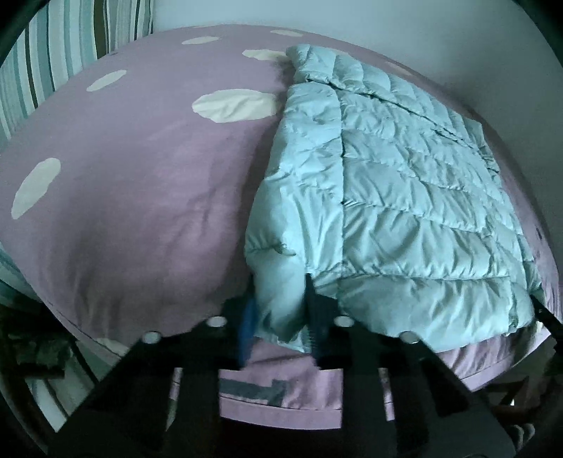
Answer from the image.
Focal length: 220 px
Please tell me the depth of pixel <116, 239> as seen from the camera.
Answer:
Approx. 5.0in.
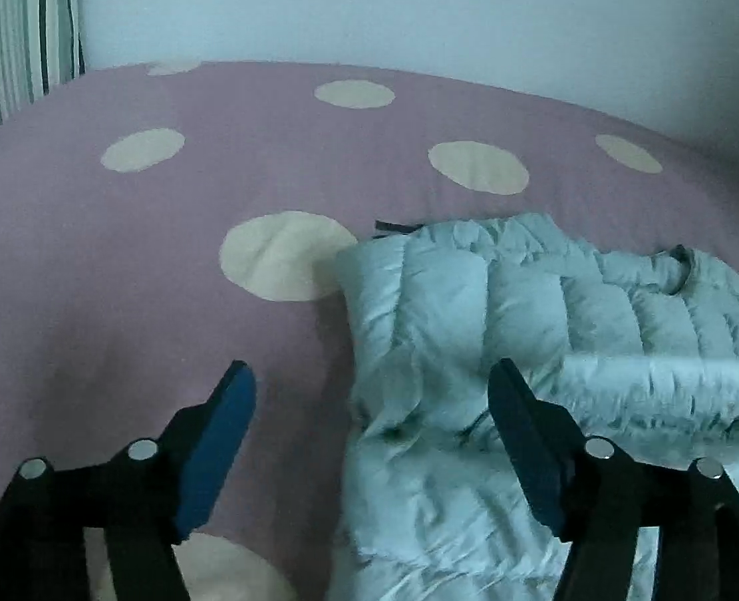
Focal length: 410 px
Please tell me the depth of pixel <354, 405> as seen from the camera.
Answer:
Approx. 7.7in.
